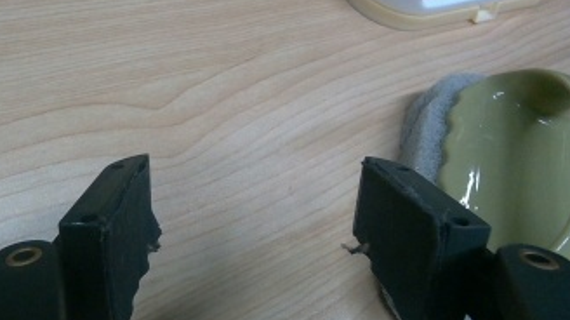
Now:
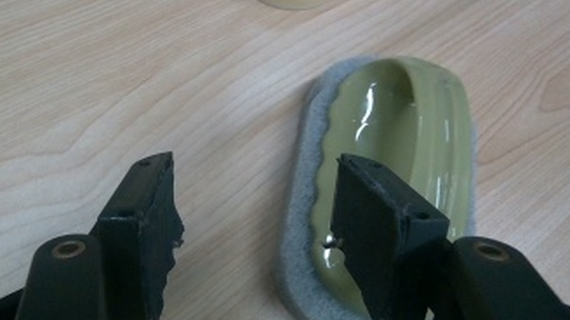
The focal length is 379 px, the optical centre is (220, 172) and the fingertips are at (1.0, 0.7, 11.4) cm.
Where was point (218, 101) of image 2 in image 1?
[319, 94]
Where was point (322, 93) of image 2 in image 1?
[439, 98]
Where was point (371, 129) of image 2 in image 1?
[499, 136]
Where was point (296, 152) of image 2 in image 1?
[406, 152]
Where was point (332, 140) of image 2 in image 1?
[455, 142]
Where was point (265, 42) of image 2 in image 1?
[367, 51]
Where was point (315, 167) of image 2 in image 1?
[436, 166]
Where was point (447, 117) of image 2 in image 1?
out of view
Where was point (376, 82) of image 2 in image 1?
[503, 92]
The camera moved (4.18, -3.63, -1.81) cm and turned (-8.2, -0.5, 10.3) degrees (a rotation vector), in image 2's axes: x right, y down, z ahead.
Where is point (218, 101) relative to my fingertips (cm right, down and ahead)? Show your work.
In image 1: (319, 94)
Lens distortion: small
Without the rotation = (319, 94) rotated by (8.2, 0.5, -10.3) degrees = (306, 17)
Shift in x = 306 - 218 = 88 px
Pixels from centre = 306 - 220 = 86 px
Depth = (focal length * move right - pixels from centre * move ahead) / shift = (379 * 4.18 - 86 * (-1.81)) / 88 = (1584.22 - (-155.66)) / 88 = 1739.88 / 88 = 19.8 cm
Right of the camera = (x - centre x) * depth / focal length = (218 - 220) * 19.8 / 379 = -0.1 cm
Down from the camera = (y - centre y) * depth / focal length = (101 - 172) * 19.8 / 379 = -3.7 cm
From the fingertips = (right, down, depth) - fingertips = (-0.1, -3.7, 19.8) - (1.0, 0.7, 11.4) = (-1.1, -4.4, 8.4) cm
Would closing now pinch that exact spot? no
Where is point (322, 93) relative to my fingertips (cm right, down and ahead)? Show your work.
In image 1: (439, 98)
Lens distortion: small
Without the rotation = (439, 98) rotated by (8.2, 0.5, -10.3) degrees = (431, -2)
Shift in x = 431 - 322 = 109 px
Pixels from centre = 431 - 220 = 211 px
Depth = (focal length * move right - pixels from centre * move ahead) / shift = (379 * 4.18 - 211 * (-1.81)) / 109 = (1584.22 - (-381.91)) / 109 = 1966.13 / 109 = 18.0 cm
Right of the camera = (x - centre x) * depth / focal length = (322 - 220) * 18.0 / 379 = 4.8 cm
Down from the camera = (y - centre y) * depth / focal length = (93 - 172) * 18.0 / 379 = -3.8 cm
From the fingertips = (right, down, depth) - fingertips = (4.8, -3.8, 18.0) - (1.0, 0.7, 11.4) = (3.8, -4.5, 6.6) cm
Would closing now pinch that exact spot? no
